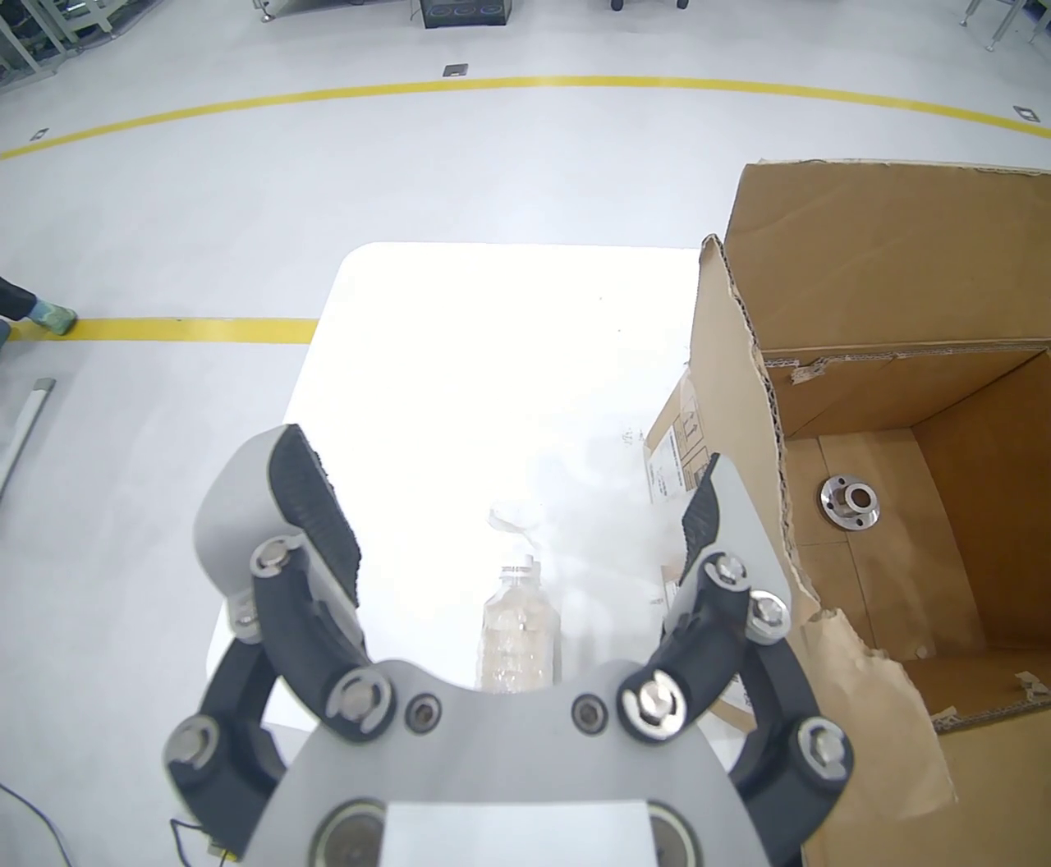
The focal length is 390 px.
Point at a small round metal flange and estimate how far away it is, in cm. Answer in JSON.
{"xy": [849, 502], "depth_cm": 36.3}
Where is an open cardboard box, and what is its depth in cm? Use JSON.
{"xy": [887, 254], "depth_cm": 21.8}
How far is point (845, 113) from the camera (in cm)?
160.9
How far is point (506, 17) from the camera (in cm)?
198.3
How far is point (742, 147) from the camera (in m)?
1.528
